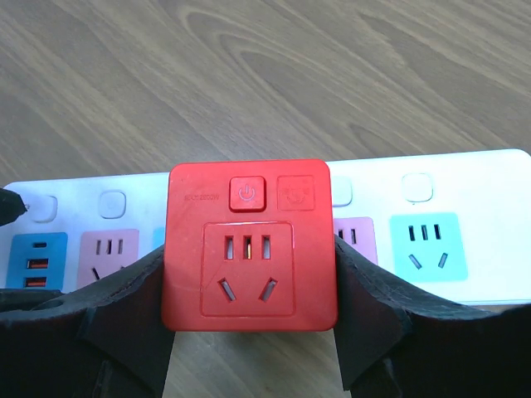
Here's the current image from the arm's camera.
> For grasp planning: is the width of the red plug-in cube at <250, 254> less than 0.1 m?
yes
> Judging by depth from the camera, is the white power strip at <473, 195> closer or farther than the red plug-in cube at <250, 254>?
farther
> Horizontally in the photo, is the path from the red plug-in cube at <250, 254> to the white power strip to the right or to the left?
right
